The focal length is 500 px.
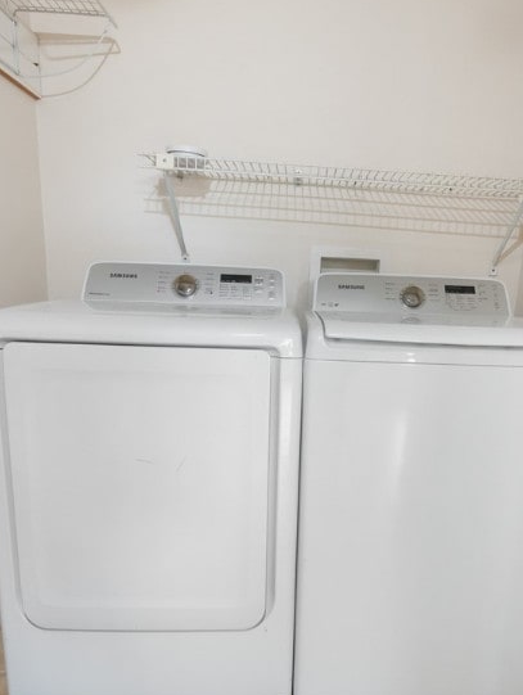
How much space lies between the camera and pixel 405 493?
120 centimetres

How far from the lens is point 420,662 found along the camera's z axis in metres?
1.25

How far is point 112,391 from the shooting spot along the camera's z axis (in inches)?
48.4

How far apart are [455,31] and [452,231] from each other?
70 cm

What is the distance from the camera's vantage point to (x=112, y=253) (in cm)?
211

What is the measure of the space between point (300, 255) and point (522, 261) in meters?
0.91

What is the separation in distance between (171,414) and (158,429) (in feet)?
0.17

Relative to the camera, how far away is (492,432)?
1.18m

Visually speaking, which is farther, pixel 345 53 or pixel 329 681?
pixel 345 53

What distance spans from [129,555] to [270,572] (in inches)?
14.5

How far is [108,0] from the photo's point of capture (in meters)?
1.99

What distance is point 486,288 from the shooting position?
1.60 m

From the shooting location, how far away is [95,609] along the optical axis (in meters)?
1.29

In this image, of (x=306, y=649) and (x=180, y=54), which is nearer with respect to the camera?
(x=306, y=649)

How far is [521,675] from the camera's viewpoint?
125cm

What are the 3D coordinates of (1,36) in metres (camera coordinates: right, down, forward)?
(-0.83, -0.99, 1.81)

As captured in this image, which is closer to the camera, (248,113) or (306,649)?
(306,649)

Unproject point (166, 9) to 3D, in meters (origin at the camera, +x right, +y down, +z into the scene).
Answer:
(-0.33, -1.20, 1.98)

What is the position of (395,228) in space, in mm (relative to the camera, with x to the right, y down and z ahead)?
(542, -473, 2046)

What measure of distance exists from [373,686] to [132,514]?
0.81 metres

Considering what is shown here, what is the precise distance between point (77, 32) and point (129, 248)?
0.74 metres
